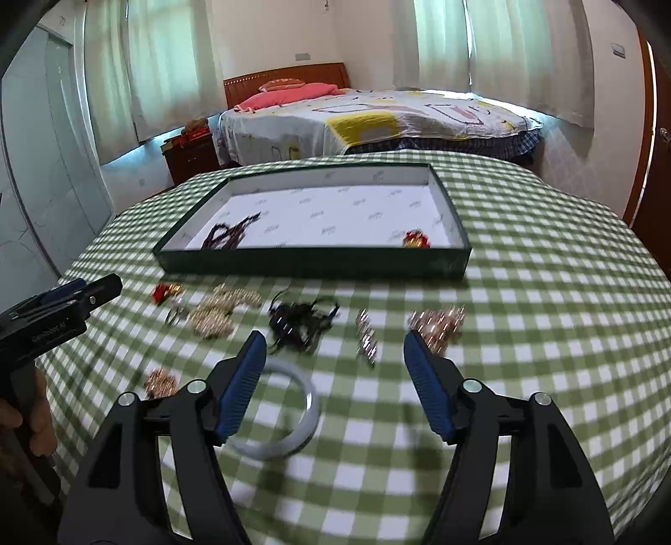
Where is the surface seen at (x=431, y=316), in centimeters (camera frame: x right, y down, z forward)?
(6.7, 3.2, 16.9)

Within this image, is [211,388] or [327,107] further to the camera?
[327,107]

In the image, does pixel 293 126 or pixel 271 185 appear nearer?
pixel 271 185

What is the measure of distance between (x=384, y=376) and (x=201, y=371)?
0.437 ft

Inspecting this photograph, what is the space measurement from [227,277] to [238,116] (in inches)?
69.46

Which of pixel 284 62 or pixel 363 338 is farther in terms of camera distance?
pixel 284 62

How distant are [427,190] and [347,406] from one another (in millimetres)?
306

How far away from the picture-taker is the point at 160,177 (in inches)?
78.20

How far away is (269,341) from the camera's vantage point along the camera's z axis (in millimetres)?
185

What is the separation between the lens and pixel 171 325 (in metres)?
0.205

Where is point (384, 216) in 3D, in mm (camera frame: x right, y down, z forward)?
(57, -64, 298)

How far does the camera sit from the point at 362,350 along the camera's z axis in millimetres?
172

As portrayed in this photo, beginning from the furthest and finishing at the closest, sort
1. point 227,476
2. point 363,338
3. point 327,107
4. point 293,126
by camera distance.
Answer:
point 327,107 → point 293,126 → point 363,338 → point 227,476

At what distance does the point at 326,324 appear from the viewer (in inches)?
7.41

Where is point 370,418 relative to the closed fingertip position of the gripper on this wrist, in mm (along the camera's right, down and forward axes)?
(19, 51, 5)

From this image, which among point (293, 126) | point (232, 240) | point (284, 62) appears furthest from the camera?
point (284, 62)

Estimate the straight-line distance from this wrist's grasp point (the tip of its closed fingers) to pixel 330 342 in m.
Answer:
0.053

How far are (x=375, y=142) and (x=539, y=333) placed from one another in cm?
63.8

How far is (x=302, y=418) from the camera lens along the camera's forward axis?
0.451 ft

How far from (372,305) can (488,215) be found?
0.212 metres

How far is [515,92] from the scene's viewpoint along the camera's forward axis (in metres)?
0.981

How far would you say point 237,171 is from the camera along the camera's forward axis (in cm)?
52.4

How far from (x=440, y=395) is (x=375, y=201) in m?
0.289

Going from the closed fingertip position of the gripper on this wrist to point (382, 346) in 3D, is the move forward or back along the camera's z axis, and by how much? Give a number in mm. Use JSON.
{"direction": "forward", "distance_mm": 43}

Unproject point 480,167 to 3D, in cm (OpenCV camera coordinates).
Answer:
(31.1, -22.3, 46.3)

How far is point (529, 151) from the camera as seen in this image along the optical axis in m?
1.029

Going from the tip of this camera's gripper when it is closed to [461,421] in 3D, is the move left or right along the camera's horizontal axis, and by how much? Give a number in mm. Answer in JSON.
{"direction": "right", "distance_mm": 35}
